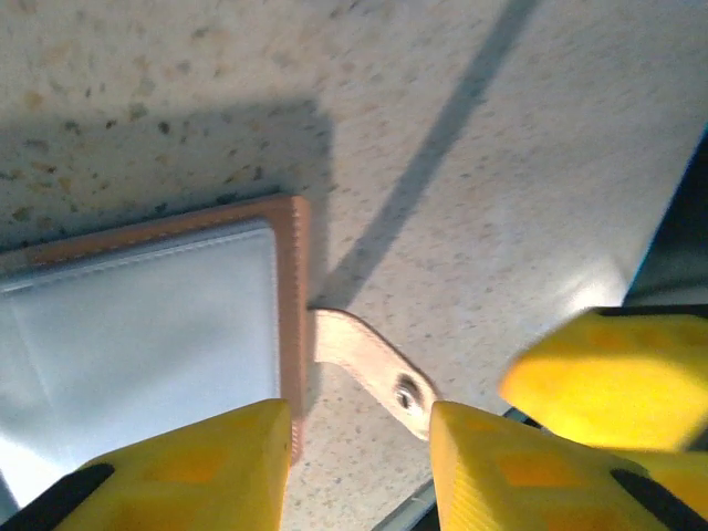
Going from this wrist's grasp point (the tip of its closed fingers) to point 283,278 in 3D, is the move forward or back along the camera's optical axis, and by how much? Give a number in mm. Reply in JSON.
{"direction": "forward", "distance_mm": 20}

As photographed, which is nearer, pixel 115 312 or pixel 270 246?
pixel 115 312

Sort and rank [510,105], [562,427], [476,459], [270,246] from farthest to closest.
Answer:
[510,105]
[562,427]
[270,246]
[476,459]

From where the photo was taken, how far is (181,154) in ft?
0.290

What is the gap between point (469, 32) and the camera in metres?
0.130

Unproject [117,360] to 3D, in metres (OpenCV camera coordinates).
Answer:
(-0.048, 0.019, 0.088)

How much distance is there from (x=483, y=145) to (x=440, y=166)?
0.025 m

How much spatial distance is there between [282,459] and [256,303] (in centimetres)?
3.8

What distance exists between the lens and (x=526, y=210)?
0.699 feet

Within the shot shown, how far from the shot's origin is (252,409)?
0.273ft

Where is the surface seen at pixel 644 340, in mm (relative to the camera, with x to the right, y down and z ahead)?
(81, 21, 119)

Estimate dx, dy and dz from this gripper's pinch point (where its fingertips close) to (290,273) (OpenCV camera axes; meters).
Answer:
(-0.018, -0.032, 0.021)

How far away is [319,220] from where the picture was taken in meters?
0.122

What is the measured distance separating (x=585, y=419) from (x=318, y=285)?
8.7 cm

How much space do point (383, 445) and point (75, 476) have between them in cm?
17.9

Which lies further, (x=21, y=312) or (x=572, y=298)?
(x=572, y=298)

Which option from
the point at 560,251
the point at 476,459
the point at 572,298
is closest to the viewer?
the point at 476,459

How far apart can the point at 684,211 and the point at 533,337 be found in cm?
30.9

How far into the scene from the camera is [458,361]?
0.780ft

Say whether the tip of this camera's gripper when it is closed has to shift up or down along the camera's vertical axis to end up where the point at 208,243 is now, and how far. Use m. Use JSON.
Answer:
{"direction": "up", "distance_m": 0.039}

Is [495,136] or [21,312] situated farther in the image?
[495,136]

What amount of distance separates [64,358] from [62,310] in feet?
0.034

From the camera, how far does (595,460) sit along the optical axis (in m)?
0.065

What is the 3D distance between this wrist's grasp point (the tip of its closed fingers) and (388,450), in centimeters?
15.0

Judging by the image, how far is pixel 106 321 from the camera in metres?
0.083

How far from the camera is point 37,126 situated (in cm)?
7.0

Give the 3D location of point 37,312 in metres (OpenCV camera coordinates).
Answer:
(-0.055, 0.008, 0.074)
